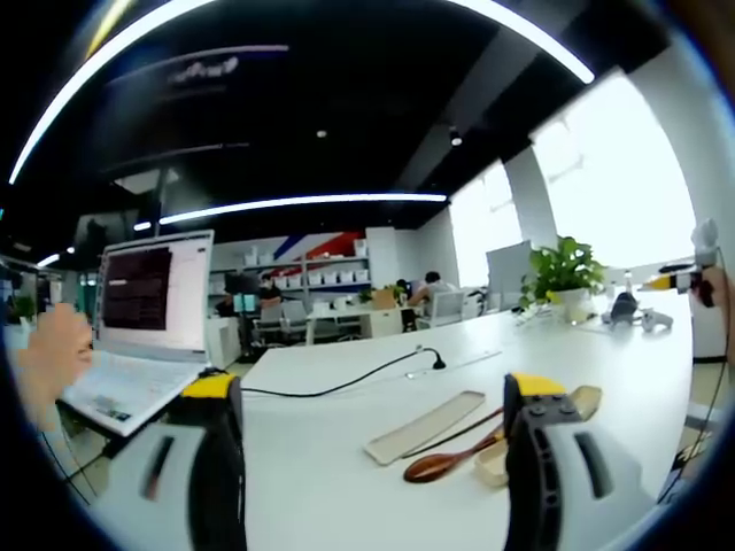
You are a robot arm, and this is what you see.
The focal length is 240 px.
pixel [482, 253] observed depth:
3.6 m
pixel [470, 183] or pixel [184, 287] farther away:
Pixel [470, 183]
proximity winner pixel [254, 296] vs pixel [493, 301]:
Pixel [493, 301]
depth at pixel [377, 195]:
3.7 m
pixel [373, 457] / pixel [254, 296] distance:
3.7 m
